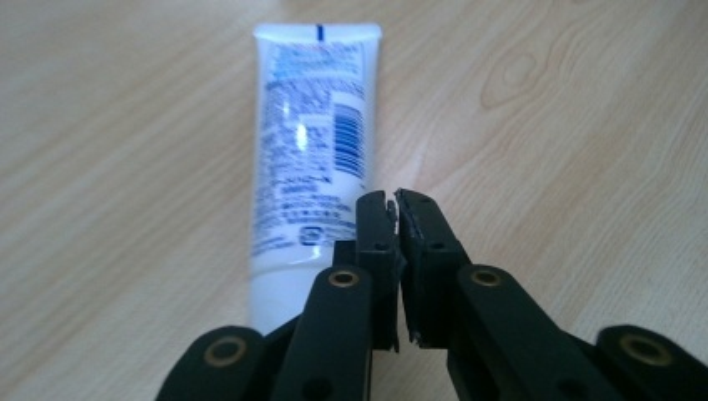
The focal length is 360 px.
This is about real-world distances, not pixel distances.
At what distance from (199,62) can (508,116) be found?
0.15 meters

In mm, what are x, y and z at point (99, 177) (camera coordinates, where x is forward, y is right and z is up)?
(152, -108, 10)

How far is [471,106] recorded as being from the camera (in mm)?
171

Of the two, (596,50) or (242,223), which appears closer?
(242,223)

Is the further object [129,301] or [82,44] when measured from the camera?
[82,44]

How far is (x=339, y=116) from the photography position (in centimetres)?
13.1

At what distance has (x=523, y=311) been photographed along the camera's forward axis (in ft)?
0.20

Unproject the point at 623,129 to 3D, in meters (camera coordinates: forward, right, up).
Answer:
(0.168, 0.126, 0.033)

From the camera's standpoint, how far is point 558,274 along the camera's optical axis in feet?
0.46

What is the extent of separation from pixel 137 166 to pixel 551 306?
0.580ft

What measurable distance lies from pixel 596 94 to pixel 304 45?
0.472 ft

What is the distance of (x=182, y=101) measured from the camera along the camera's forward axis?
16.8 cm

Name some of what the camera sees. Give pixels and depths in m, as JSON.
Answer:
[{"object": "tube", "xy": [309, 142], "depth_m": 0.123}]

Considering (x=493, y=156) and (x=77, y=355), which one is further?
(x=493, y=156)

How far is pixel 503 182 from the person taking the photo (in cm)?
15.5

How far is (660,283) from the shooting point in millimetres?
140

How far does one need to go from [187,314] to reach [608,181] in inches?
7.11

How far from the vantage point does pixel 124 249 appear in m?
0.14
